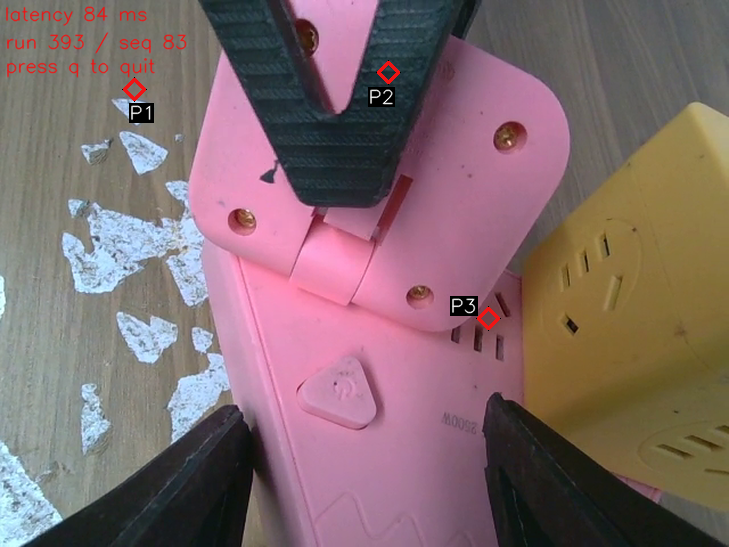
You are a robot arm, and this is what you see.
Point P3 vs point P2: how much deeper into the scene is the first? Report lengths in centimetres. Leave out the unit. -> 5.6
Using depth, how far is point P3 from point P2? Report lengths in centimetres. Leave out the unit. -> 7.4
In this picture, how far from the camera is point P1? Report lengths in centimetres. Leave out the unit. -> 15.5
